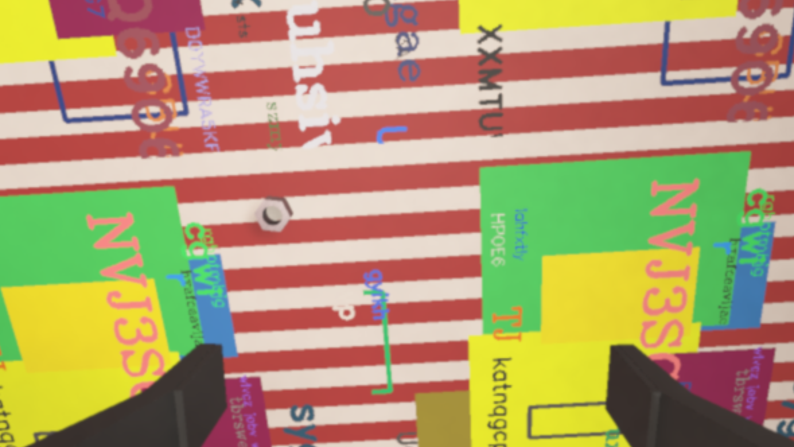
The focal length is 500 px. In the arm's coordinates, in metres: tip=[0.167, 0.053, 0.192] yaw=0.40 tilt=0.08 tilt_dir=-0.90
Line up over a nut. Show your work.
Nut: pixel (269, 222)
Spot straight below the gripper: (408, 220)
Offset right in the picture: about -0.071 m
Offset up in the picture: about 0.001 m
Picture right, in the arm's axes = (cos(yaw), sin(yaw)) = (cos(0.40), sin(0.40)) = (0.921, 0.389)
Picture up, in the arm's axes = (-sin(yaw), cos(yaw)) = (-0.389, 0.921)
Move = offset right * picture right + offset up * picture up = -0.071 * (0.921, 0.389) + 0.001 * (-0.389, 0.921) = (-0.066, -0.027) m
Goal = tip + move = (0.167, 0.053) + (-0.066, -0.027) = (0.101, 0.026) m
Distance to move = sqrt((-0.066)^2 + (-0.027)^2) = 0.071 m
Lined up before the move (within 0.02 m)? 0.071 >= 0.02, so no
